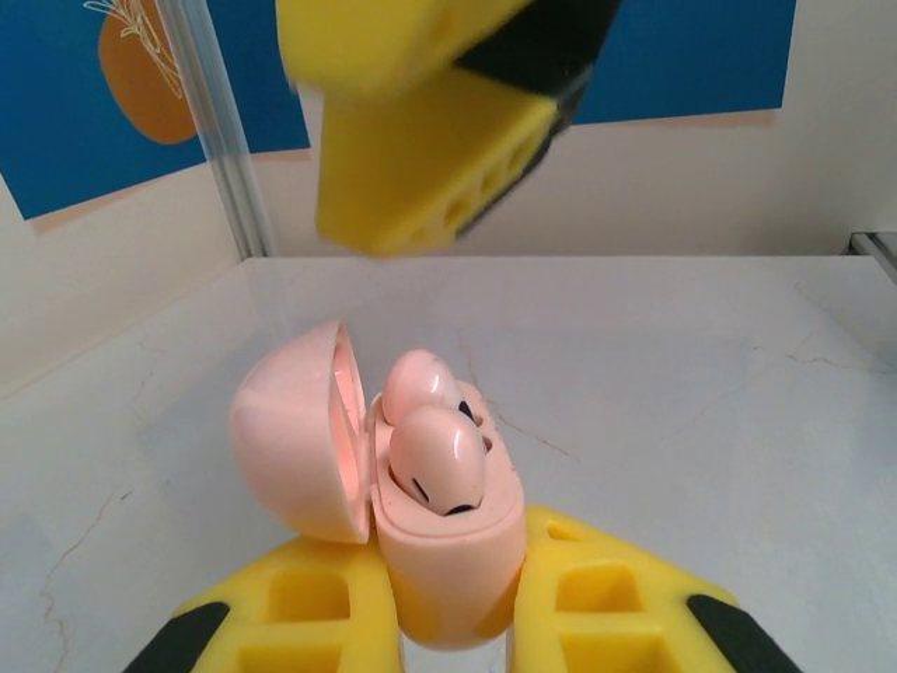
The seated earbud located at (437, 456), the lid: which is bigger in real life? The lid.
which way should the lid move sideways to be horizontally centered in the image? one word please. Right.
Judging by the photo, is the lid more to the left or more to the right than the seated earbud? Left.
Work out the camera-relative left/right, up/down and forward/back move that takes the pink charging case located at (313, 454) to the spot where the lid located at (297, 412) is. Left 0.1 inches, up 0.2 inches, forward 0.1 inches.
